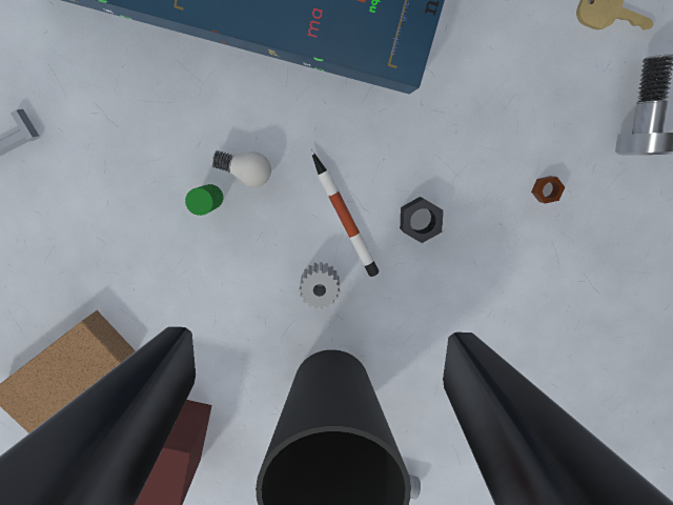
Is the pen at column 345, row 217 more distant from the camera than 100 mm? yes
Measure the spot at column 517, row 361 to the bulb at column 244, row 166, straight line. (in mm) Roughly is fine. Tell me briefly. Estimated: 244 mm.
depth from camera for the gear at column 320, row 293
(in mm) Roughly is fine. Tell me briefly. The gear at column 320, row 293 sits about 282 mm away.
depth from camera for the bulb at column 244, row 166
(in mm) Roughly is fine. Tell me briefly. Depth: 254 mm.
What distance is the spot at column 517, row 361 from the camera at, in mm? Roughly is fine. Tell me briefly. That's 314 mm.
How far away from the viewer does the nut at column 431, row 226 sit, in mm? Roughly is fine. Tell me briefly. Estimated at 278 mm.
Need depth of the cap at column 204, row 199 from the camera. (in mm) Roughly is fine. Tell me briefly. Roughly 252 mm.
